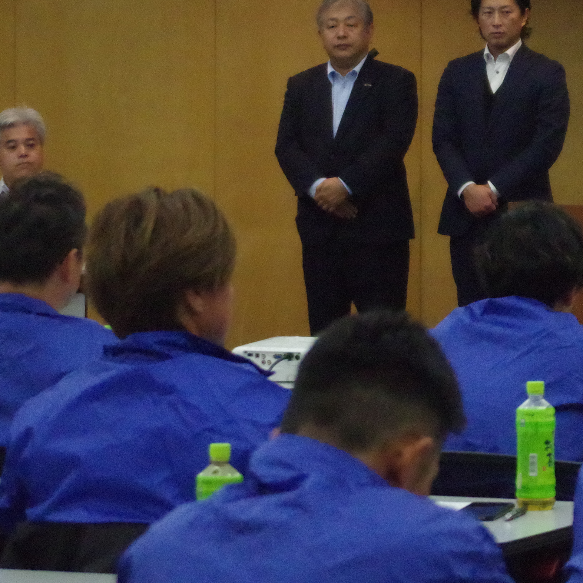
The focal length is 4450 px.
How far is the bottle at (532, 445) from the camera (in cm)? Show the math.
Endpoints: (535, 380), (535, 509)
Real size ≈ 23.3 cm
Size in the image = 509 − 380 = 129 px
Depth = focal length × real size ÷ size in the image = 4450 × 23.3 ÷ 129 = 803.8 cm
